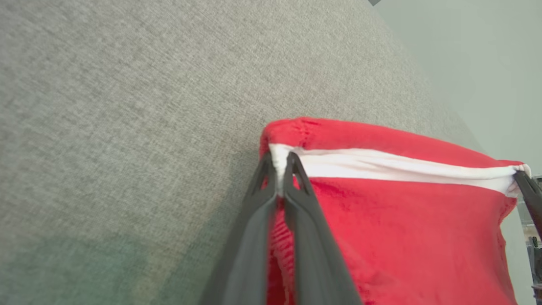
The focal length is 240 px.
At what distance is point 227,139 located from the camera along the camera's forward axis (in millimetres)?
117

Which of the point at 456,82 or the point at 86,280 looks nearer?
the point at 86,280

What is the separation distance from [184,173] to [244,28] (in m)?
0.092

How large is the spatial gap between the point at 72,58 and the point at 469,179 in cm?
30.2

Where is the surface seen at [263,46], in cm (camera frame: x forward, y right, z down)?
(14.4, -0.4, -6.5)

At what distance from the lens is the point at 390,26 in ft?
1.886

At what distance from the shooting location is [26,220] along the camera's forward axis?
0.247 feet

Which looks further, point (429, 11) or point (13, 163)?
point (429, 11)

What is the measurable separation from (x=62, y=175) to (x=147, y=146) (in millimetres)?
29

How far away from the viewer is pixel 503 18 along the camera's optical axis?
48.3 cm

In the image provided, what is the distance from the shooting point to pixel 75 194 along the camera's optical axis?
83 mm

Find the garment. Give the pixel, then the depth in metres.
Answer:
(400, 222), 0.168 metres

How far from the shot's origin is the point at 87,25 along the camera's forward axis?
94 millimetres

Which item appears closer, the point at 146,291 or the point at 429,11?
the point at 146,291

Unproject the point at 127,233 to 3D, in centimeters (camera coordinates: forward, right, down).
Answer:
(8.9, -5.3, 3.0)

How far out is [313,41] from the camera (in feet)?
0.568

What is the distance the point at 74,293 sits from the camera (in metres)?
0.079

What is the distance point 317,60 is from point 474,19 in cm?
58.8
